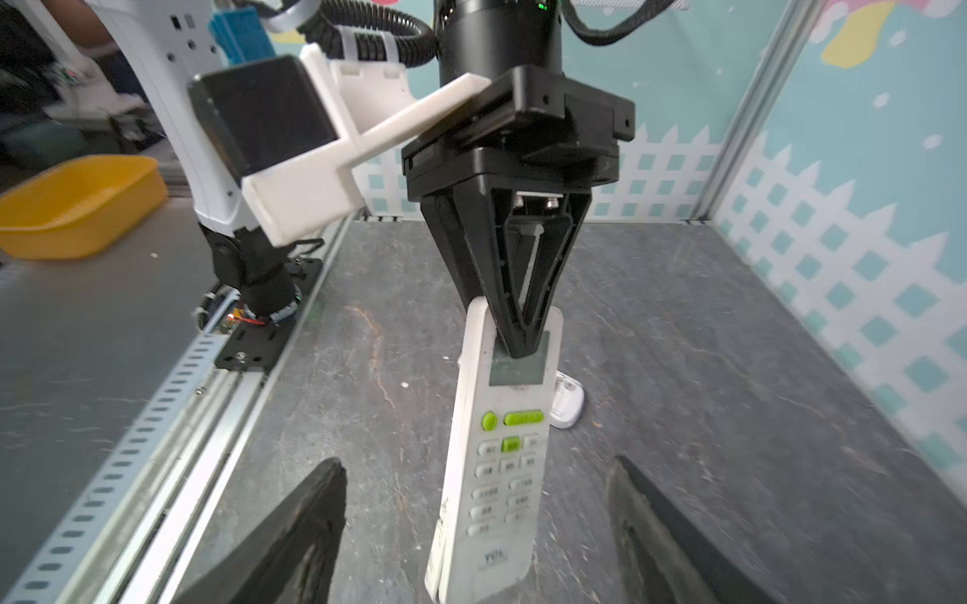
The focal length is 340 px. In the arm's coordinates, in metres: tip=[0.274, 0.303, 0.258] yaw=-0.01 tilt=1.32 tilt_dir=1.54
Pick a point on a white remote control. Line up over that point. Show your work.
White remote control: at (481, 550)
Where the gripper would land: (460, 568)
Error right in the image ≈ 0.010 m
Error up in the image ≈ 0.008 m
Image right, in the arm's axes = (cos(yaw), sin(yaw)) = (cos(-0.01), sin(-0.01)) = (1.000, -0.010)
Image up, in the arm's axes = (-sin(yaw), cos(yaw)) = (0.010, 1.000)
Move = error right · image right + error up · image up = 0.010 · (1.000, -0.010) + 0.008 · (0.010, 1.000) = (0.010, 0.008) m
New position = tip + move = (0.274, 0.303) + (0.010, 0.008) = (0.284, 0.311) m
Length of the move = √(0.010² + 0.008²) = 0.013 m
Lined up before moving (within 0.02 m)? 0.013 < 0.02, so yes
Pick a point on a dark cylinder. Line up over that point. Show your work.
Dark cylinder: at (495, 36)
Where the gripper would land: (460, 568)
Error right in the image ≈ 0.006 m
Error up in the image ≈ 0.125 m
Image right, in the arm's axes = (cos(yaw), sin(yaw)) = (cos(-0.01), sin(-0.01)) = (1.000, -0.010)
Image up, in the arm's axes = (-sin(yaw), cos(yaw)) = (0.010, 1.000)
Move = error right · image right + error up · image up = 0.006 · (1.000, -0.010) + 0.125 · (0.010, 1.000) = (0.007, 0.125) m
New position = tip + move = (0.274, 0.303) + (0.007, 0.125) = (0.281, 0.428) m
Length of the move = √(0.007² + 0.125²) = 0.125 m
Lined up before moving (within 0.02 m)? 0.125 ≥ 0.02, so no
